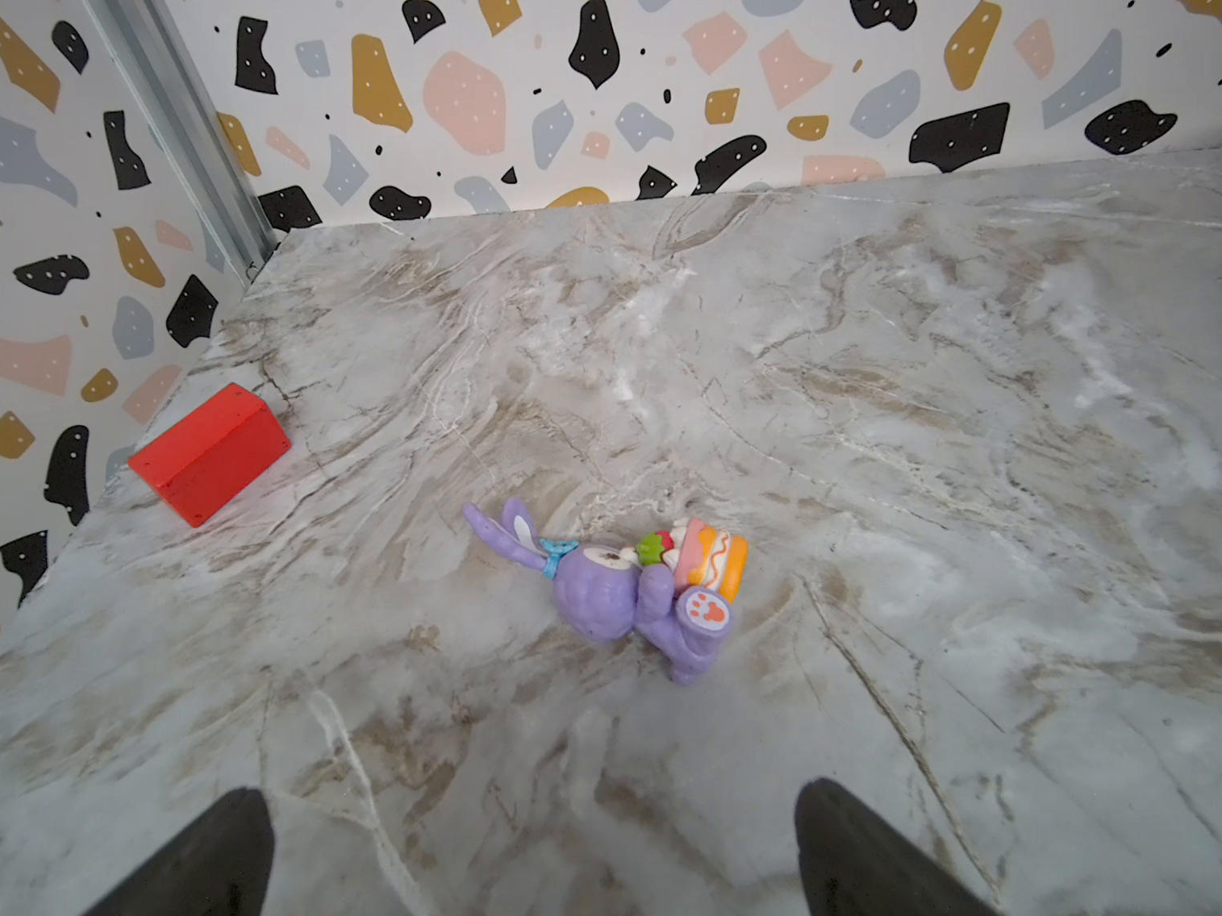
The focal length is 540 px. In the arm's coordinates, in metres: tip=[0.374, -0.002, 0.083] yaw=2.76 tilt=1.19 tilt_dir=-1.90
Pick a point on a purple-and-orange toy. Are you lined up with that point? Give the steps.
Purple-and-orange toy: pixel (661, 586)
Going straight down, the gripper lands at: (565, 881)
Offset right in the picture ≈ 0.032 m
Offset up in the picture ≈ 0.062 m
Picture right, in the arm's axes = (cos(yaw), sin(yaw)) = (cos(2.76), sin(2.76)) = (-0.928, 0.372)
Picture up, in the arm's axes = (-sin(yaw), cos(yaw)) = (-0.372, -0.928)
Move = offset right × picture right + offset up × picture up = 0.032 × (-0.928, 0.372) + 0.062 × (-0.372, -0.928) = (-0.053, -0.046) m
New position = tip + move = (0.374, -0.002) + (-0.053, -0.046) = (0.321, -0.048) m
Length of the move = √((-0.053)² + (-0.046)²) = 0.070 m
Lined up (within 0.02 m)? 0.070 ≥ 0.02, so no
